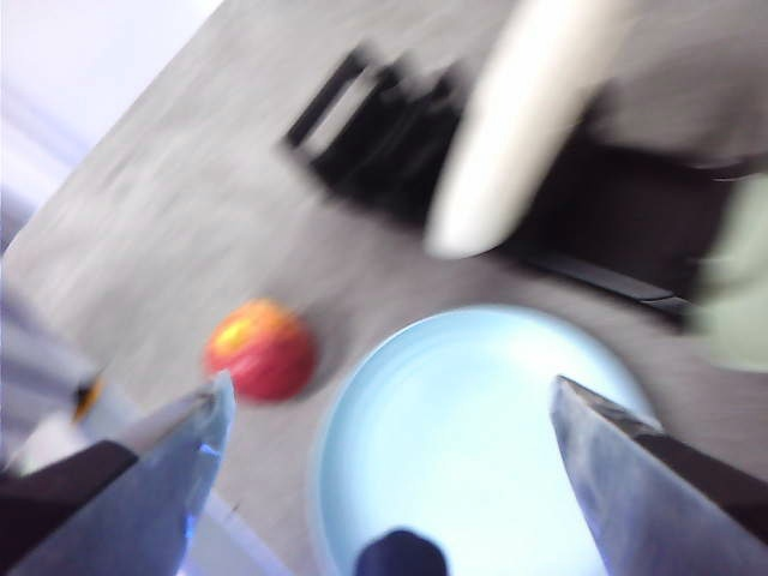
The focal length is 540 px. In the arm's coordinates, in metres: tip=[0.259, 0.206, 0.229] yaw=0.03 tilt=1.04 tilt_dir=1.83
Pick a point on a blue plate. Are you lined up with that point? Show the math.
Blue plate: pixel (467, 431)
Where the gripper would land if it went straight down: (531, 549)
Error right in the image ≈ -0.030 m
Error up in the image ≈ 0.069 m
Image right, in the arm's axes = (cos(yaw), sin(yaw)) = (cos(0.03), sin(0.03)) = (1.000, 0.030)
Image up, in the arm's axes = (-sin(yaw), cos(yaw)) = (-0.030, 1.000)
Move = error right × image right + error up × image up = -0.030 × (1.000, 0.030) + 0.069 × (-0.030, 1.000) = (-0.032, 0.068) m
New position = tip + move = (0.259, 0.206) + (-0.032, 0.068) = (0.227, 0.274) m
Length of the move = √((-0.032)² + 0.068²) = 0.075 m
Lined up (within 0.02 m)? 0.075 ≥ 0.02, so no
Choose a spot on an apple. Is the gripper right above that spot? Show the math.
Apple: pixel (261, 351)
Where the gripper would land if it went straight down: (531, 549)
Error right in the image ≈ -0.159 m
Error up in the image ≈ 0.124 m
Image right, in the arm's axes = (cos(yaw), sin(yaw)) = (cos(0.03), sin(0.03)) = (1.000, 0.030)
Image up, in the arm's axes = (-sin(yaw), cos(yaw)) = (-0.030, 1.000)
Move = error right × image right + error up × image up = -0.159 × (1.000, 0.030) + 0.124 × (-0.030, 1.000) = (-0.163, 0.119) m
New position = tip + move = (0.259, 0.206) + (-0.163, 0.119) = (0.096, 0.325) m
Length of the move = √((-0.163)² + 0.119²) = 0.202 m
Lined up (within 0.02 m)? 0.202 ≥ 0.02, so no
